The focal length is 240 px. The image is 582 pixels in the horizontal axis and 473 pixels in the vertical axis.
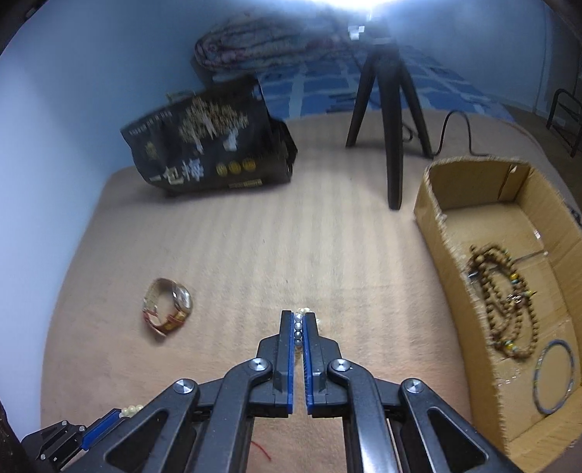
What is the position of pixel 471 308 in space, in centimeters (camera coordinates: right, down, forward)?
(11.0, 4.1, 11.0)

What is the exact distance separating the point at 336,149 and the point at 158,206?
0.29m

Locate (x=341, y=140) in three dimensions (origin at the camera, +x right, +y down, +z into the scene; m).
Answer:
(0.076, -0.147, 0.335)

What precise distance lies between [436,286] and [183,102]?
1.061 ft

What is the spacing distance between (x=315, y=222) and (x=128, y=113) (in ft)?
2.16

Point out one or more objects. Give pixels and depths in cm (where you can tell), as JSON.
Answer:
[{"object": "blue bangle", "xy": [555, 376]}, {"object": "box", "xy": [439, 234], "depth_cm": 15.0}, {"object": "pearl necklace", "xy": [300, 325]}]

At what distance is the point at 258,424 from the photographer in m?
0.14

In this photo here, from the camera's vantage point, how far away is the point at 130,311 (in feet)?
0.78

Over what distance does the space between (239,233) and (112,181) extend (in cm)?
45.2

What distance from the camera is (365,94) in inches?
9.05

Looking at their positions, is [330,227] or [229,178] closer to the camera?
[330,227]

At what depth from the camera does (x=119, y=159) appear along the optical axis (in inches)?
19.60

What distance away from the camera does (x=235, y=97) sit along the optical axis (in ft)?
0.72

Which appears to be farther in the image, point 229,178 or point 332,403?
point 229,178

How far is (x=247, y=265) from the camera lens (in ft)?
0.78

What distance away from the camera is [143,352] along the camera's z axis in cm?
20.2

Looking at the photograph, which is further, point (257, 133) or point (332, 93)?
point (332, 93)

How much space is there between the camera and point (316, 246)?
0.759 feet
